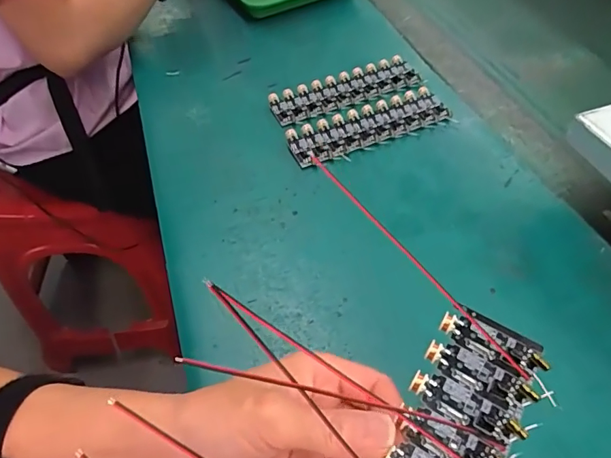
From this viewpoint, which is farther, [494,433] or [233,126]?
[233,126]

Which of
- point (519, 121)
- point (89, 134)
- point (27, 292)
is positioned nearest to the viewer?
point (519, 121)

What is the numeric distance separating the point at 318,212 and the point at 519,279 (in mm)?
155

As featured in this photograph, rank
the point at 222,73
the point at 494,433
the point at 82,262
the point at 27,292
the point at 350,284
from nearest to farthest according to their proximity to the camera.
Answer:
1. the point at 494,433
2. the point at 350,284
3. the point at 222,73
4. the point at 27,292
5. the point at 82,262

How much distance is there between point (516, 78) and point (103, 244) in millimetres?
673

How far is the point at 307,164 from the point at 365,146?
0.190 ft

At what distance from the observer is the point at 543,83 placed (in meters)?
0.494

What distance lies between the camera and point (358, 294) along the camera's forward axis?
1.048 ft

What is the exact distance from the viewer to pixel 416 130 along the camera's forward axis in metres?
0.425

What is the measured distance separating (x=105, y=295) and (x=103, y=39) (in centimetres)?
90.3

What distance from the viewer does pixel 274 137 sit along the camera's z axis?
429mm

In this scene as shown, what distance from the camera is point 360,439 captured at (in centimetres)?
17.2

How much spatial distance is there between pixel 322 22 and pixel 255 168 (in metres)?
0.268

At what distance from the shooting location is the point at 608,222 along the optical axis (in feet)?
1.180

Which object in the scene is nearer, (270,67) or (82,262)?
(270,67)

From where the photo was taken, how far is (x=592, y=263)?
322 millimetres

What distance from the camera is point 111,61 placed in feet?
2.040

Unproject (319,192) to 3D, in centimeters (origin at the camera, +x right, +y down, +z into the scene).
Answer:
(1.2, -3.0, 38.1)

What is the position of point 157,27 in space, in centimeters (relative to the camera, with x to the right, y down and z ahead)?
(-18.6, -25.4, 57.7)

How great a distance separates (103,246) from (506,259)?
67.4 centimetres

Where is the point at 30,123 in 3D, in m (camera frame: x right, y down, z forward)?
(-0.357, -0.138, 0.597)

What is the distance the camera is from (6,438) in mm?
229

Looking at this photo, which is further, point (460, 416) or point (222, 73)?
point (222, 73)
